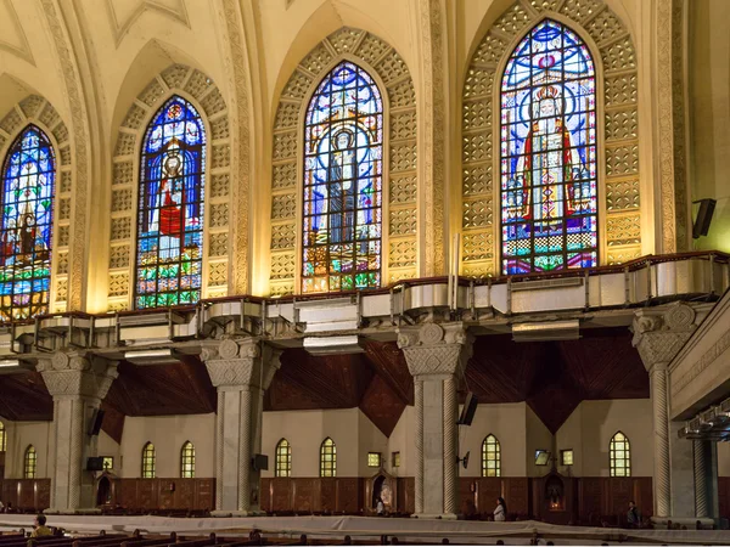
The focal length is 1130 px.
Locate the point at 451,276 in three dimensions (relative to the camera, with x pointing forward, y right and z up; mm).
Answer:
(22344, 1724, -60)

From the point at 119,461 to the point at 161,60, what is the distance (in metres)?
10.9

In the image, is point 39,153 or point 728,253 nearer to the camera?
point 728,253

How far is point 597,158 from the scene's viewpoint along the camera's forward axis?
76.7 feet

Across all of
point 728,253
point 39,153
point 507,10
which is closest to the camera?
point 728,253

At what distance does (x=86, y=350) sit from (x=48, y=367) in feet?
3.67

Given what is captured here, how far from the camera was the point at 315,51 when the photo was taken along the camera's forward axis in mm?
27016

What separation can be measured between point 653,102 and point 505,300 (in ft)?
16.2

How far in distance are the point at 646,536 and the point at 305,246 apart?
38.3ft

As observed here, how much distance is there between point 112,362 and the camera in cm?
2705

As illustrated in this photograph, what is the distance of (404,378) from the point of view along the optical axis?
25516 millimetres

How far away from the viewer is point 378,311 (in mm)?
23500

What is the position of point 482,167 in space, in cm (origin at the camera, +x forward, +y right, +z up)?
(2442, 254, 231)

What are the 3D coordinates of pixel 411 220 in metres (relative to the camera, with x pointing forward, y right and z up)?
(24.69, 1.03, 1.16)

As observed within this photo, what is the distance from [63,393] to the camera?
87.1 ft

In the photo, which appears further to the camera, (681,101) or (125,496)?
(125,496)

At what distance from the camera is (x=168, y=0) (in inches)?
1056

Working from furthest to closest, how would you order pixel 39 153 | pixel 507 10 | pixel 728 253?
pixel 39 153, pixel 507 10, pixel 728 253

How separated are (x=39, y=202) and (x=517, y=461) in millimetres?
13990

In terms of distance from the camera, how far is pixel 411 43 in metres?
24.6

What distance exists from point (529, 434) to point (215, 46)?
11.7m

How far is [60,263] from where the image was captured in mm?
28375

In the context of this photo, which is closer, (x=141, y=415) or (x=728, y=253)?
(x=728, y=253)
